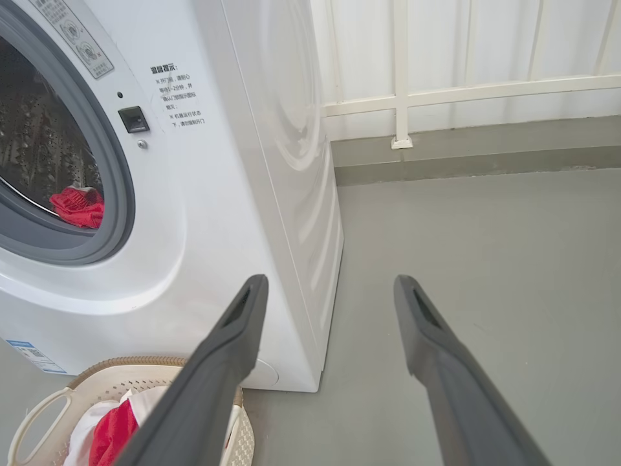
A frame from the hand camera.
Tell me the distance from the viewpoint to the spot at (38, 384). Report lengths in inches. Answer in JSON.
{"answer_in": 26.8}
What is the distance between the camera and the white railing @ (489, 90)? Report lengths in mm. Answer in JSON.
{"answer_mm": 1099}
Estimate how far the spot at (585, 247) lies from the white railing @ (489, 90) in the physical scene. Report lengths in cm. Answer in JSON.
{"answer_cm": 64.7}
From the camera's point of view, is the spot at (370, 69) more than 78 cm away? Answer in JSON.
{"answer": true}
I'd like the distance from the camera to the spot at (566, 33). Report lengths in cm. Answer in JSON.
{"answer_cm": 98.3}
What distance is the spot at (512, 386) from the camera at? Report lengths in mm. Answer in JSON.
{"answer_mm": 491}
